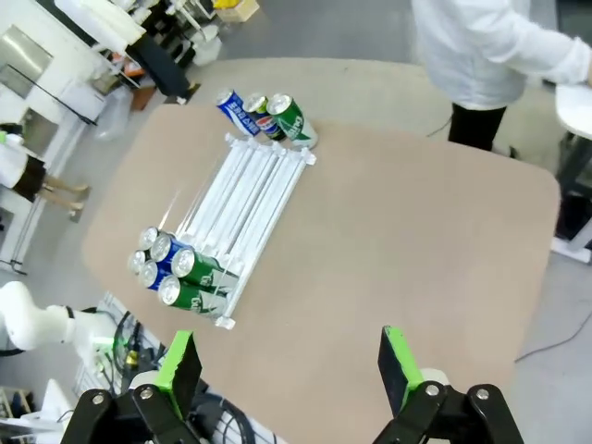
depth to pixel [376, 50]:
1898 mm
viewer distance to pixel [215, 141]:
834 mm
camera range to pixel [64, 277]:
2641 mm
